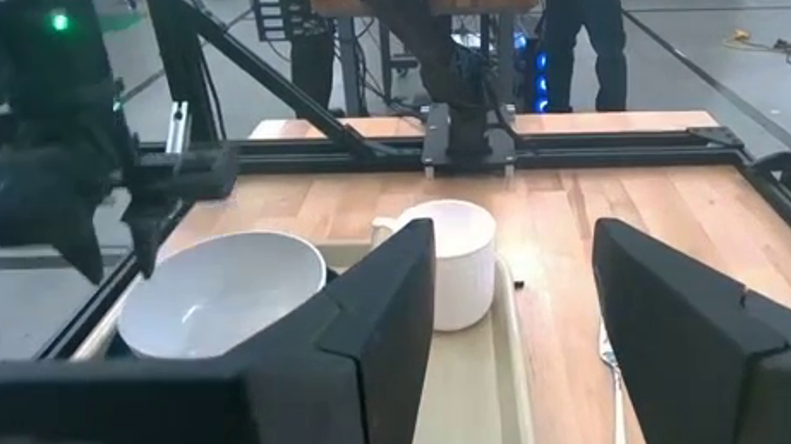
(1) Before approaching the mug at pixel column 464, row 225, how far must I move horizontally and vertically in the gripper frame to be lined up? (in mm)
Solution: 17 mm left, then 170 mm down.
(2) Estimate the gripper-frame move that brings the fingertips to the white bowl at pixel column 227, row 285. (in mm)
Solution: 226 mm left, then 221 mm down, then 319 mm forward.
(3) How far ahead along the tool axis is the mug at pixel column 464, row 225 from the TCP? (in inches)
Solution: 13.3 in.
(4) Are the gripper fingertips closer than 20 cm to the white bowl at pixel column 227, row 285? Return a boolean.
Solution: False
